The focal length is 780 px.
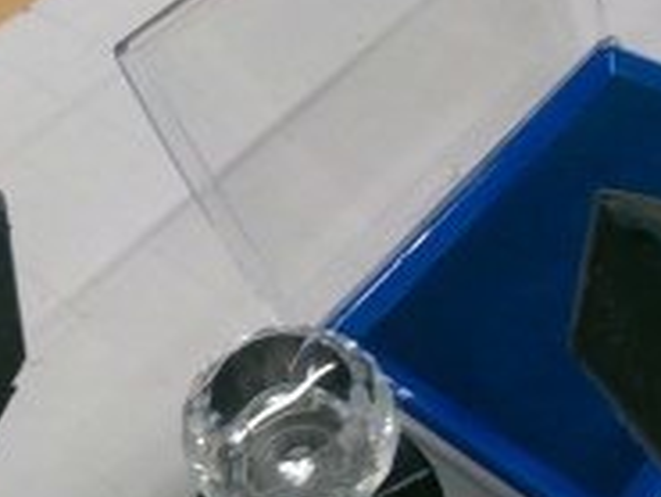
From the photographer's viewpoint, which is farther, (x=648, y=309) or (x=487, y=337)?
(x=487, y=337)

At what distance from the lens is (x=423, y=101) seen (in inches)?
8.86

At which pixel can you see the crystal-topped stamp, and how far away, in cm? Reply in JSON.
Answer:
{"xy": [294, 459], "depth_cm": 12.0}

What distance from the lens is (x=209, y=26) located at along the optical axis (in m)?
0.161

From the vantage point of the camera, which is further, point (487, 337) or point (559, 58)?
point (559, 58)

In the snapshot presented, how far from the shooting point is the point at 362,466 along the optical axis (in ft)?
0.394

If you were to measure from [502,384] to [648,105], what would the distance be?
100 mm

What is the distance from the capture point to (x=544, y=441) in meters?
0.170

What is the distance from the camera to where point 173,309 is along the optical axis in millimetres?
222

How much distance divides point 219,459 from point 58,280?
0.438 feet

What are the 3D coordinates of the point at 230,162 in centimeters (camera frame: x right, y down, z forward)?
(-2.3, -1.9, 17.3)

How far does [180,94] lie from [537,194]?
102 millimetres

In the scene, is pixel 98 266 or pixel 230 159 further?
pixel 98 266

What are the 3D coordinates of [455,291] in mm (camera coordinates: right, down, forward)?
(31, 11, 197)

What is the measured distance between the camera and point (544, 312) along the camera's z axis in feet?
0.626

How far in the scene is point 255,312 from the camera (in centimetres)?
21.8

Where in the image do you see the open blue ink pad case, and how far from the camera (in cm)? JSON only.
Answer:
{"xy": [519, 284], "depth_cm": 19.7}

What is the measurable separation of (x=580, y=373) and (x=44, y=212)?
173 millimetres

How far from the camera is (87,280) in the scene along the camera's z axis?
0.232 m
